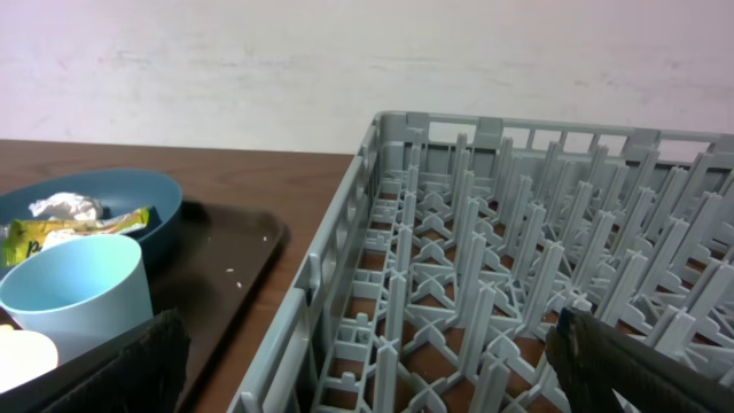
Prompt: Right or left: which direction should I push the white tissue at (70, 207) to widen its gap from the photo's centre line?
1. left
2. right
Response: 1

Prompt: Which side of the frame should the arm head for if it wants to avoid the white tissue: right or left?
1. left
2. right
Response: 2

